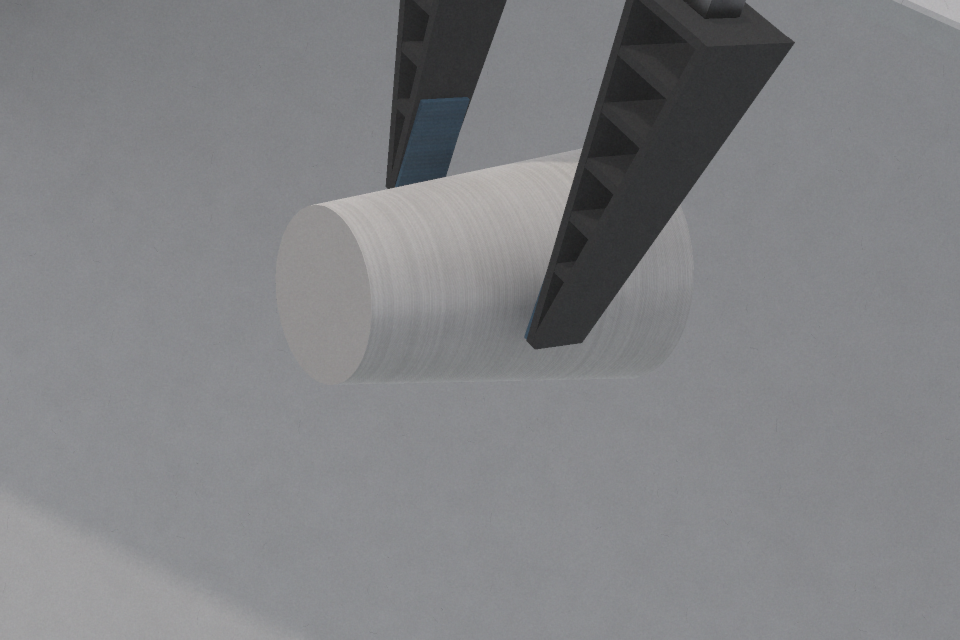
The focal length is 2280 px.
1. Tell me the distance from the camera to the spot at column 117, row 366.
Roughly 1.83 m.
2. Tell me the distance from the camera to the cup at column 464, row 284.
Roughly 0.61 m.
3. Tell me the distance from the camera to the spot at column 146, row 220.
Roughly 1.87 m.
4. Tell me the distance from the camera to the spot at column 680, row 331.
Roughly 0.66 m.
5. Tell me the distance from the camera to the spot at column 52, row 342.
Roughly 1.84 m.
